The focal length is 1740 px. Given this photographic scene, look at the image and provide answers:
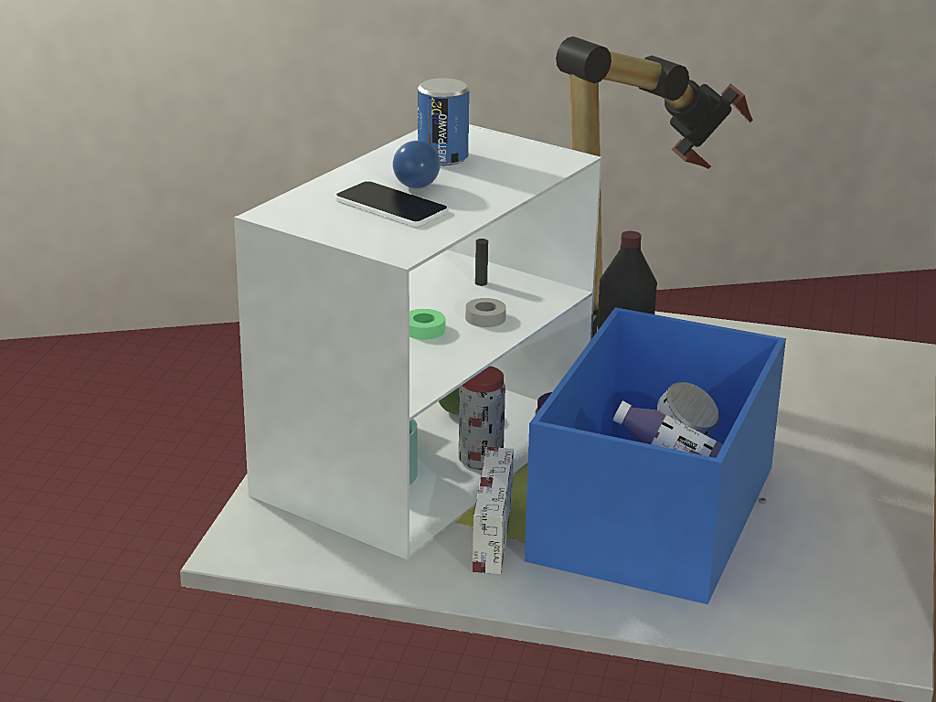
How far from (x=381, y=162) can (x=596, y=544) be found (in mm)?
639

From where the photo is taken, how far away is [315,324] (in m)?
2.329

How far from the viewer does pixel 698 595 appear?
231.8cm

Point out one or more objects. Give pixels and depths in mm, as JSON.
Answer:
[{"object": "ball", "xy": [416, 164], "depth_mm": 2397}, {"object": "can", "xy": [690, 407], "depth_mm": 2412}]

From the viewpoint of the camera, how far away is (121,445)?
14.051 feet

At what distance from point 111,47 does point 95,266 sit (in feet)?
2.023

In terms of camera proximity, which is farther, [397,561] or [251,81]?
[251,81]

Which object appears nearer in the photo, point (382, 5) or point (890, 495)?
point (890, 495)

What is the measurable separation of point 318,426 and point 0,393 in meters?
2.334

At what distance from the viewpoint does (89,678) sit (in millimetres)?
3474

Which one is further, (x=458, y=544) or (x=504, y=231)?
(x=504, y=231)

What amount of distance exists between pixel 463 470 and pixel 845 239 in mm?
2852

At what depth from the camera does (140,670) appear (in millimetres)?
3500

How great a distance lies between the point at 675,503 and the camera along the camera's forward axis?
7.445ft

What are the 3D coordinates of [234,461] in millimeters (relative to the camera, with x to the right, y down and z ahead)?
(-567, 267, 4225)

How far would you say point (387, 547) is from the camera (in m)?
2.414

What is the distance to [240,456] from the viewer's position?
4.245m

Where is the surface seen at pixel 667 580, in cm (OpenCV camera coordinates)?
(26.7, 30.7, 232.7)
